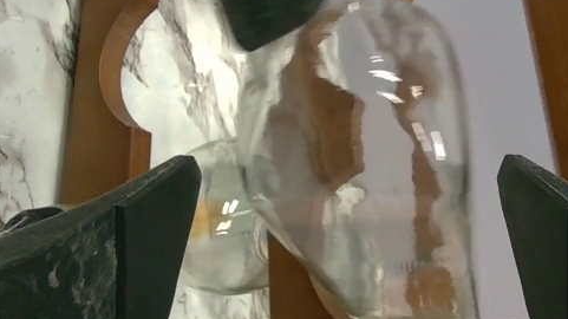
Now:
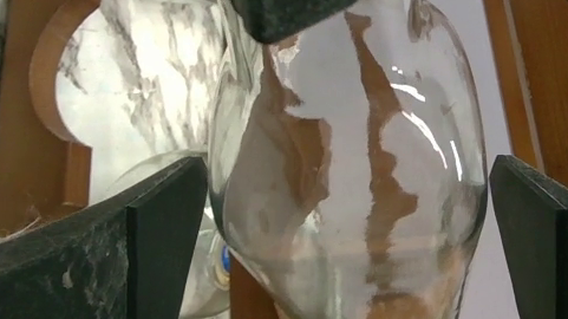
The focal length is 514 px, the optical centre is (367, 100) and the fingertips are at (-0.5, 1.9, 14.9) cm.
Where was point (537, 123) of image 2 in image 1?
[549, 104]
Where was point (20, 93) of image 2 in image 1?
[91, 86]
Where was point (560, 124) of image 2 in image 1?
out of view
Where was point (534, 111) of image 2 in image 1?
[546, 93]
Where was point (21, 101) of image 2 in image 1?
[92, 92]
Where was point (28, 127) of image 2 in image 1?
[99, 114]
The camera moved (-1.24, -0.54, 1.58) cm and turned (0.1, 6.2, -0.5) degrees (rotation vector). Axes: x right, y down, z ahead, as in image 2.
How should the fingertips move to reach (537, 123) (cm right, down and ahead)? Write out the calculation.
Same point in image 1: (549, 104)
Lens distortion: small
With the camera's turn undone = (549, 104) rotated by (-0.1, -6.2, 0.5) degrees = (488, 106)
Parallax in x = 488 - 537 = -49 px
Pixels from centre = 488 - 367 = 121 px
Depth = (focal length * move right - pixels from centre * move ahead) / parallax = (514 * (-1.24) - 121 * 1.58) / (-49) = (-637.36 - 191.18) / (-49) = -828.54 / (-49) = 16.9 cm
Right of the camera = (x - centre x) * depth / focal length = (537 - 367) * 16.9 / 514 = 5.6 cm
Down from the camera = (y - centre y) * depth / focal length = (123 - 100) * 16.9 / 514 = 0.8 cm
From the fingertips = (right, down, depth) - fingertips = (5.6, 0.8, 16.9) - (-0.5, 1.9, 14.9) = (6.1, -1.1, 2.0) cm
Between the fingers? no
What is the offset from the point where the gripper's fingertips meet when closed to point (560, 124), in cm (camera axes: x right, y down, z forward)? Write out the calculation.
Same point in image 1: out of view, so can't triangulate
Depth ~ 16.6 cm
Right of the camera = (x - centre x) * depth / focal length = (560 - 367) * 16.6 / 514 = 6.2 cm
Down from the camera = (y - centre y) * depth / focal length = (124 - 100) * 16.6 / 514 = 0.8 cm
From the fingertips = (right, down, depth) - fingertips = (6.2, 0.8, 16.6) - (-0.5, 1.9, 14.9) = (6.7, -1.1, 1.7) cm
Between the fingers? no
